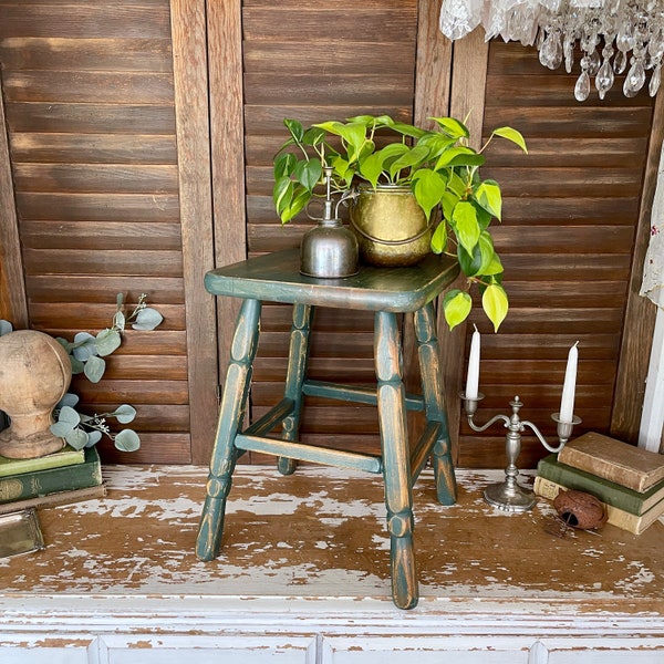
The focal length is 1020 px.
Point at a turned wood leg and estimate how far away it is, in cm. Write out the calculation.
Position in the image: (396, 462)
Edge pixels: (383, 311), (405, 608)
Apparent span = sqrt((405 - 383)**2 + (608 - 311)**2) = 298 px
Physical span ~ 38.9 cm
Distance = focal length * physical span / apparent span = 1020 * 38.9 / 298 = 133.1 cm
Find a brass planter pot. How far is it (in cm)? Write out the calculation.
Position in the image: (390, 226)
Edge pixels: (361, 186), (416, 262)
Apparent span = sqrt((416 - 361)**2 + (262 - 186)**2) = 94 px
Physical span ~ 13.1 cm
Distance = focal length * physical span / apparent span = 1020 * 13.1 / 94 = 142.1 cm
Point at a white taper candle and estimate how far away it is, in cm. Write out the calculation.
Position in the image: (569, 386)
Edge pixels: (566, 422), (577, 342)
Apparent span = sqrt((577 - 566)**2 + (422 - 342)**2) = 81 px
Physical span ~ 12.0 cm
Distance = focal length * physical span / apparent span = 1020 * 12.0 / 81 = 151.1 cm
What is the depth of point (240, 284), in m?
1.339
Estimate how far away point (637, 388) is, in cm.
168.8
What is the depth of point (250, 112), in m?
1.573
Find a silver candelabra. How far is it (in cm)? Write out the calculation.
Position in the image: (512, 449)
Edge pixels: (515, 396), (515, 511)
Apparent span = 511 - 396 = 115 px
Physical span ~ 18.1 cm
Distance = focal length * physical span / apparent span = 1020 * 18.1 / 115 = 160.5 cm
